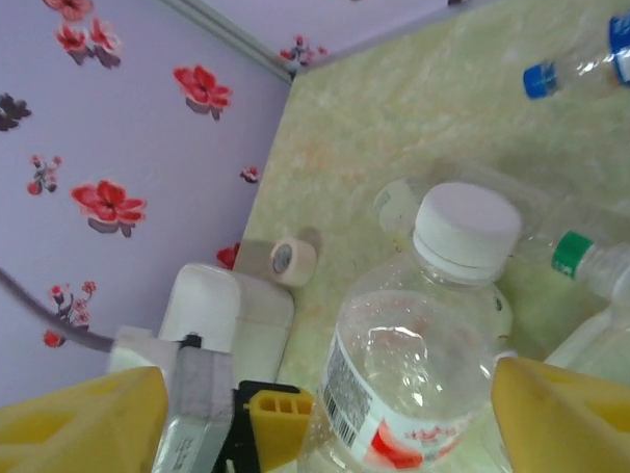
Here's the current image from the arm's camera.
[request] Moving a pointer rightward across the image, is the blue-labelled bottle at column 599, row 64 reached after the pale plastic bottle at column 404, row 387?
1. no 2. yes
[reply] 2.
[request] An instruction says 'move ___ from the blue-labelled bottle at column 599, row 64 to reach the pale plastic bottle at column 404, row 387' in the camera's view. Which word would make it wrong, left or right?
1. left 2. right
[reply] 2.
